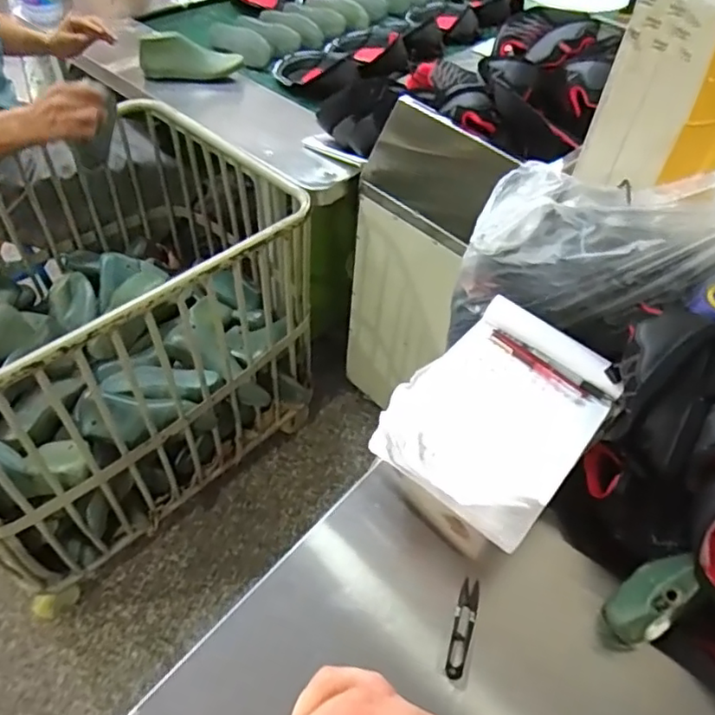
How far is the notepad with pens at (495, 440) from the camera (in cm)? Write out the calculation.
Edge pixels: (538, 317), (419, 496)
Physical size ≈ 25.2 cm
Size in the image = √((538 - 419)² + (496 - 317)²) = 215 px
Focal length ≈ 590 px
Distance = focal length · physical size / size in the image = 590 · 25.2 / 215 = 69.2 cm
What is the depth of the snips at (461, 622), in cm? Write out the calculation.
Edge pixels: (476, 579), (452, 681)
Physical size ≈ 10.8 cm
Size in the image = √((476 - 452)² + (681 - 579)²) = 105 px
Distance = focal length · physical size / size in the image = 590 · 10.8 / 105 = 60.7 cm
